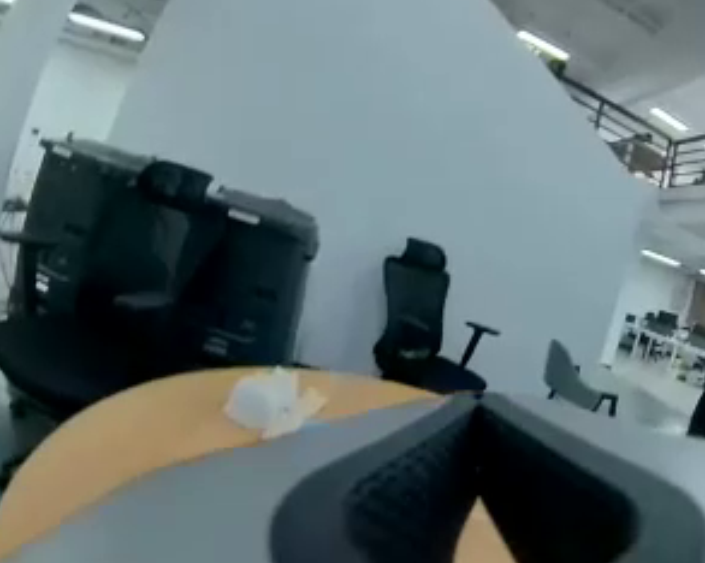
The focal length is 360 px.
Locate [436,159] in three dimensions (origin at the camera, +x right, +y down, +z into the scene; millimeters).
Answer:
(522, -791, 2236)

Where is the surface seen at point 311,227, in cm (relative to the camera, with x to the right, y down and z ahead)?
(-19.6, -24.9, 174.8)

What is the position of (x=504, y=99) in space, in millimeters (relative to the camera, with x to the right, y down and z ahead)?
(1002, -1267, 2152)

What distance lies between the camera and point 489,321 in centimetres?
247.9

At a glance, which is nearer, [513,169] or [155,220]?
[155,220]

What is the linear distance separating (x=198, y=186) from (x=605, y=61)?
7.634 metres

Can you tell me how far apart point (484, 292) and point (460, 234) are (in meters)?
0.454

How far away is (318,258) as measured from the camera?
7.679 feet

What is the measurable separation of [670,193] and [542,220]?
2959 millimetres

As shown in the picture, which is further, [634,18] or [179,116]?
[634,18]

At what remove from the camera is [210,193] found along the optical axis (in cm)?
156.5

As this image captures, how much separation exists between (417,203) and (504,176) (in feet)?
2.145

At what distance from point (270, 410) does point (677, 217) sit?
511.4cm

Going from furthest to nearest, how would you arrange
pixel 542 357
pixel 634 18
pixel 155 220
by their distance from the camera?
pixel 634 18 → pixel 542 357 → pixel 155 220

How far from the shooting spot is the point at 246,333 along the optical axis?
1657mm

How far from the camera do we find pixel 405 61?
2097 millimetres

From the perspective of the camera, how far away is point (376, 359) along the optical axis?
6.865 ft

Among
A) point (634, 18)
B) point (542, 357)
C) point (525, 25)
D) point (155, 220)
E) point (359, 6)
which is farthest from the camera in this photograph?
point (525, 25)

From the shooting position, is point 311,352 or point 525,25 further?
point 525,25

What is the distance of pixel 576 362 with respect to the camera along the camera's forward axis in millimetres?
2600

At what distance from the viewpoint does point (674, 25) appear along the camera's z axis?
3.237 metres

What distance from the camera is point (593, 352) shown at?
258.9 cm

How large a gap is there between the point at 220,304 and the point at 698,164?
5.991 m
